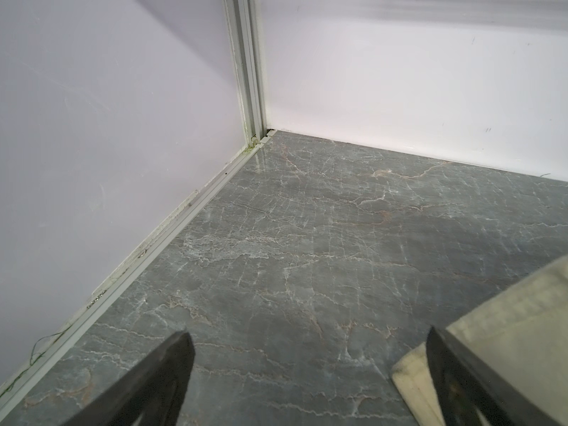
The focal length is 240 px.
Q: Relative to the spot at pixel 347,328, how far back does the spot at pixel 38,214 sit?
A) 7 centimetres
B) 3 centimetres
A: B) 3 centimetres
Q: Relative to the spot at pixel 159,319, how far back does the spot at pixel 133,67 sit?
A) 12 centimetres
B) 24 centimetres
C) 6 centimetres
A: C) 6 centimetres
Q: Relative to the spot at pixel 417,167, how far back does the spot at pixel 280,56 sit?
A) 6 centimetres
B) 3 centimetres
A: A) 6 centimetres
Q: What's the distance from my viewpoint to the spot at pixel 218,387?
A) 18 centimetres
B) 32 centimetres
A: A) 18 centimetres
Q: Not the pixel distance, the real one: how far is the spot at pixel 133,67 from the spot at pixel 218,387?
A) 30 centimetres
B) 12 centimetres
C) 49 centimetres
D) 19 centimetres
A: A) 30 centimetres
